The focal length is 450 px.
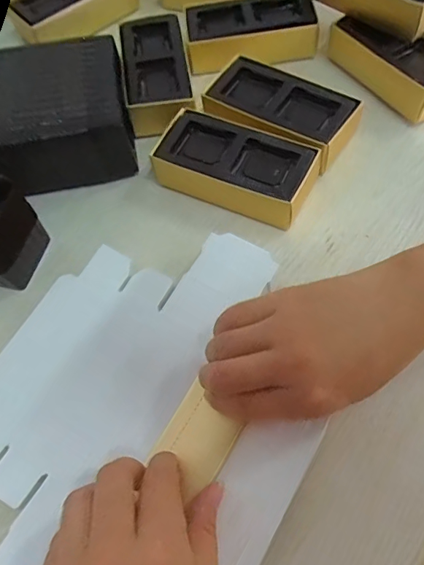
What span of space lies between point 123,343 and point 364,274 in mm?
153

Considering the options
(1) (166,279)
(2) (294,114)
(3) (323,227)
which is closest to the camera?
(1) (166,279)

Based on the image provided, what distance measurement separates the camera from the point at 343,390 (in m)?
0.207

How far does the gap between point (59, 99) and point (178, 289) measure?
0.568 feet

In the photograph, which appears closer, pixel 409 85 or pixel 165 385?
pixel 165 385

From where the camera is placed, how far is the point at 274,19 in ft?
1.366

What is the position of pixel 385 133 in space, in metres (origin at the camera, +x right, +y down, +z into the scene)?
(0.143, -0.121, 0.369)

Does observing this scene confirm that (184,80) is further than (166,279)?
Yes

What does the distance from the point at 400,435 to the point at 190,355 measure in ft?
0.440

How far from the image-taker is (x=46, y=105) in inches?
13.77

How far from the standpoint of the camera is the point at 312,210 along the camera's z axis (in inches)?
13.41

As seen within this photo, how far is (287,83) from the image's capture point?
1.203 ft

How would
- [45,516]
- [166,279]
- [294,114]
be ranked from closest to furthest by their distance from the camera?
[45,516] → [166,279] → [294,114]

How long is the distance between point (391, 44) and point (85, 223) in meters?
0.289

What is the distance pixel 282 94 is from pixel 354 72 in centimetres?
8.0

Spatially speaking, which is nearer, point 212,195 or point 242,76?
point 212,195

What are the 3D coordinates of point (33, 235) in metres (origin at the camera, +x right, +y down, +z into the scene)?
(-0.126, -0.032, 0.336)

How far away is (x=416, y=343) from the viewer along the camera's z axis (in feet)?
0.719

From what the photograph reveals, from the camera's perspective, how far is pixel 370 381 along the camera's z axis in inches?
8.50

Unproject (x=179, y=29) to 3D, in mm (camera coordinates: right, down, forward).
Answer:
(-27, -223, 421)

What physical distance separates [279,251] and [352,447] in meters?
0.144

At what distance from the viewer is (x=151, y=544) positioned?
6.85 inches

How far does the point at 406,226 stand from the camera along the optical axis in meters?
0.325
